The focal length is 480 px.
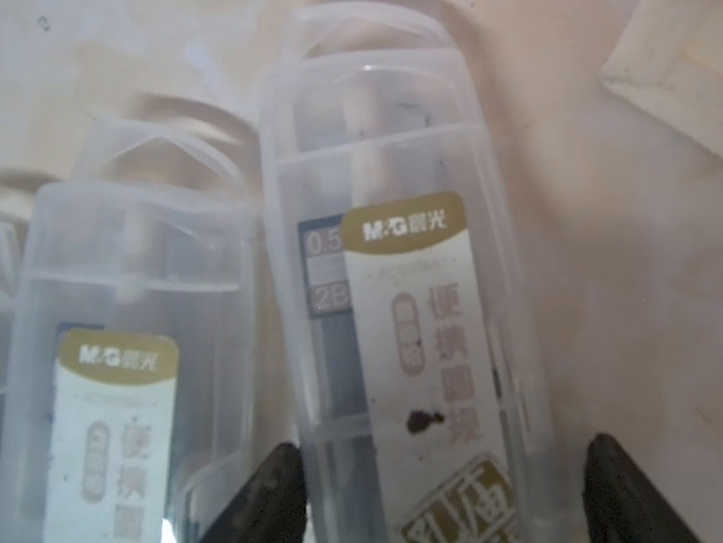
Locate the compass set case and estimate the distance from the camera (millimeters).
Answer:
(407, 302), 88 millimeters

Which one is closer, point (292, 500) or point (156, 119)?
point (292, 500)

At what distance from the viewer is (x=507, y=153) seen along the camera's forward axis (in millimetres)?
96

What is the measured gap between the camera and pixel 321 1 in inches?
4.00

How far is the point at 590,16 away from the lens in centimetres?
8.8

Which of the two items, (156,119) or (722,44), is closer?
(722,44)

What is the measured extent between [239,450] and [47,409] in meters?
0.039

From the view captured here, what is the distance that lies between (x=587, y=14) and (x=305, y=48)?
0.061m

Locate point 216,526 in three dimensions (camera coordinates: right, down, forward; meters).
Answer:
(-0.019, 0.032, 0.078)

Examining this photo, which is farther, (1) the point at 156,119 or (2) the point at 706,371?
(1) the point at 156,119

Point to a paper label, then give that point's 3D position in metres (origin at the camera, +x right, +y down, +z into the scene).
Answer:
[429,348], at (0.013, 0.012, 0.088)

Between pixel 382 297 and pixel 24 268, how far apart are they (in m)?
0.080

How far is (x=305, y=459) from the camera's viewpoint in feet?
0.315

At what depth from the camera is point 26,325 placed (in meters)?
0.116

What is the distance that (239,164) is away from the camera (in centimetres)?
11.0

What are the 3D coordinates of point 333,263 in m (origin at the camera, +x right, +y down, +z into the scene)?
(-0.005, -0.002, 0.095)

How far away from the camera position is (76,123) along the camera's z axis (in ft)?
0.385

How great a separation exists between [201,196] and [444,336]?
0.202 feet

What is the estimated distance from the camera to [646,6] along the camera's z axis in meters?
0.085
